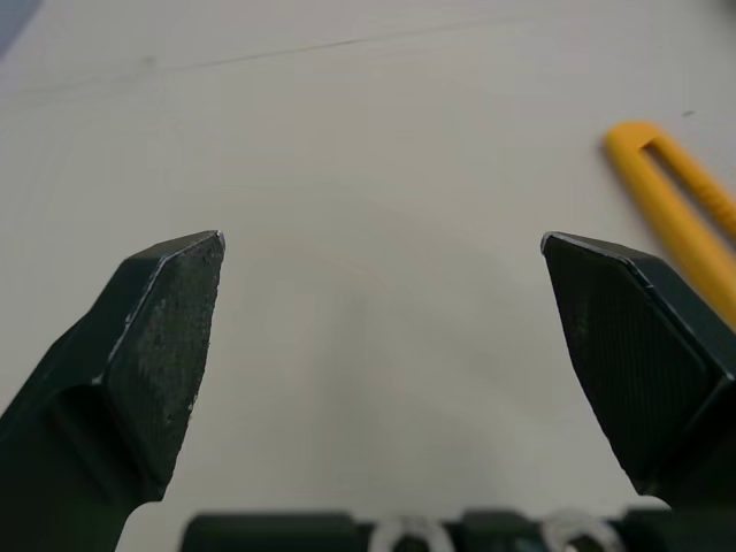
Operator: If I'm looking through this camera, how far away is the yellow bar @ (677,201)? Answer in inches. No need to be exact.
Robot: 7
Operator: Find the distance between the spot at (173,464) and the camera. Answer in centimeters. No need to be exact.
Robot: 7
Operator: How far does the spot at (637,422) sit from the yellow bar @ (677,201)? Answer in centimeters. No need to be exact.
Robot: 14
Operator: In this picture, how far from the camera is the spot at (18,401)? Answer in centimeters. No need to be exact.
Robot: 5
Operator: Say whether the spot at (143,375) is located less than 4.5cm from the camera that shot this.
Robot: No
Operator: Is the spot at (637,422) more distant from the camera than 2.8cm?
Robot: Yes
